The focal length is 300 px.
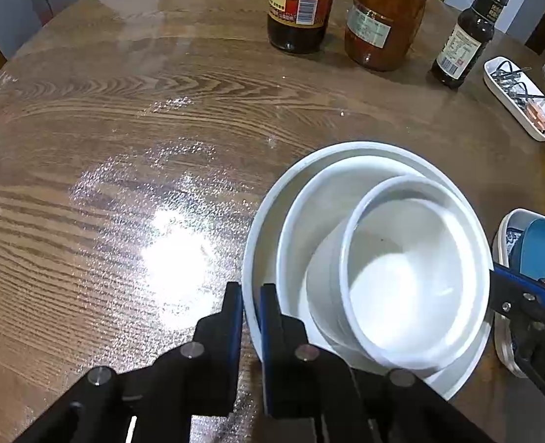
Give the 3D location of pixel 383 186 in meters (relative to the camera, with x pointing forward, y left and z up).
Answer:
(0.115, -0.045, 0.014)

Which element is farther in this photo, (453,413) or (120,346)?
(120,346)

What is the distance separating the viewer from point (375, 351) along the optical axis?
0.10 meters

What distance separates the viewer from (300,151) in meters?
0.23

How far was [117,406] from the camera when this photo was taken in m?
0.06

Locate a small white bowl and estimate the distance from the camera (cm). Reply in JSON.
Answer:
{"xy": [406, 268], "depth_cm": 14.7}

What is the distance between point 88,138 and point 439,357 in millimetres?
284

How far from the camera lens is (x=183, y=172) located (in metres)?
0.21

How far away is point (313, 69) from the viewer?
27.0cm

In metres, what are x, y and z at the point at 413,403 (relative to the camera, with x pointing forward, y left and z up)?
(0.059, -0.036, -0.045)

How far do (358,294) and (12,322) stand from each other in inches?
9.27

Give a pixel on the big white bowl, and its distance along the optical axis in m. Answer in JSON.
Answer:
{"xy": [258, 234], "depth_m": 0.121}

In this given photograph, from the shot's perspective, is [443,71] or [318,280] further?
[443,71]

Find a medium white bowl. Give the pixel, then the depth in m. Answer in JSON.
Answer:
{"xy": [307, 209], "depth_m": 0.122}

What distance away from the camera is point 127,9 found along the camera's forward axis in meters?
0.31

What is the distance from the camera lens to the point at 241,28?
0.29 m

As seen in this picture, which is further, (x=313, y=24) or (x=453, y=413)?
(x=313, y=24)

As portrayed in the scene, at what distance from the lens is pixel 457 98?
0.932 feet

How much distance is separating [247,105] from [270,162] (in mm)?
62

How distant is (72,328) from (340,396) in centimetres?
17.9
